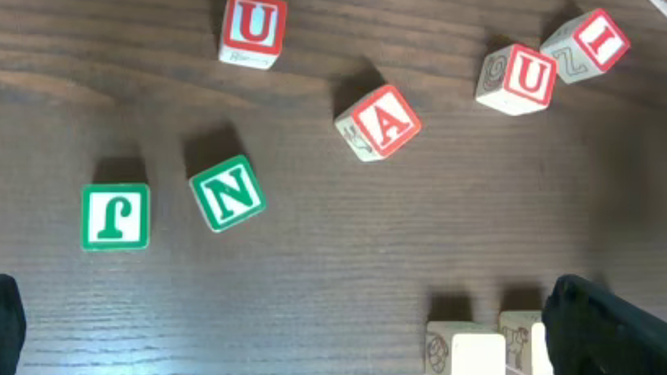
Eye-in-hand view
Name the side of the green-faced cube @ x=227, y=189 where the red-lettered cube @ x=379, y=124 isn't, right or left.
left
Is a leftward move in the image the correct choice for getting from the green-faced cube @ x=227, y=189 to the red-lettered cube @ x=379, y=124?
no
